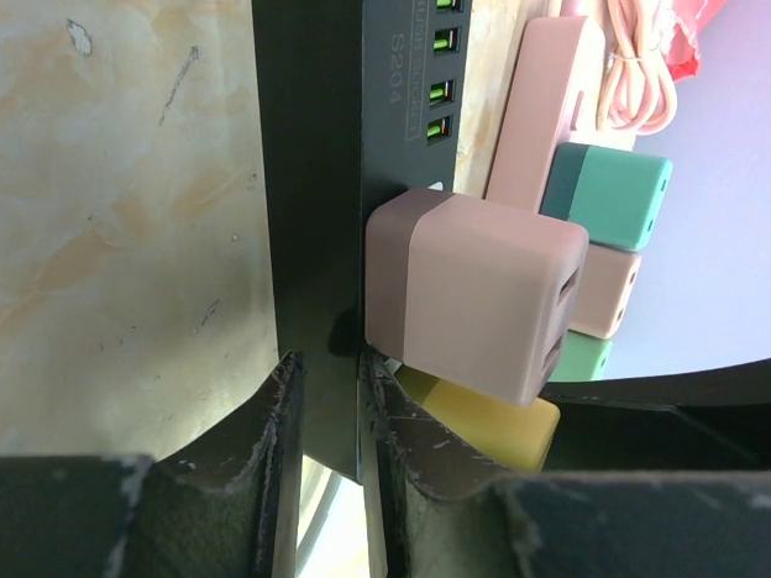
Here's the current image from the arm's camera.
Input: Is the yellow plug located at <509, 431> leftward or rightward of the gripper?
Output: Right
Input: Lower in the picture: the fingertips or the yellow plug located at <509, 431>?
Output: The yellow plug located at <509, 431>
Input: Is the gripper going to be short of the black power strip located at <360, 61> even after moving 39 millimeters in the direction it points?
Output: No
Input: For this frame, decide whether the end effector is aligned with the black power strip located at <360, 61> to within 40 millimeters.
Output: No
